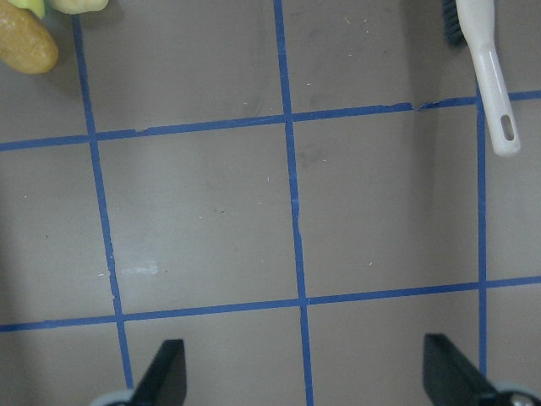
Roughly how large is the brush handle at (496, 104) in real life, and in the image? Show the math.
Physical size ≈ 12.1 cm
Edge pixels: (483, 45), (509, 156)
Size in the image = sqrt((509 - 483)^2 + (156 - 45)^2) = 114 px
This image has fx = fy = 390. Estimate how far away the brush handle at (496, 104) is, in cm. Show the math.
Distance = focal length * physical size / size in the image = 390 * 12.1 / 114 = 41.4 cm
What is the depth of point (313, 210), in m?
0.502
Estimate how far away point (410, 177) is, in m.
0.496
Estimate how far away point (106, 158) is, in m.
0.491
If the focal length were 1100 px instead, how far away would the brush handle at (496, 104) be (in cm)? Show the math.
Distance = focal length * physical size / size in the image = 1100 * 12.1 / 114 = 116.8 cm
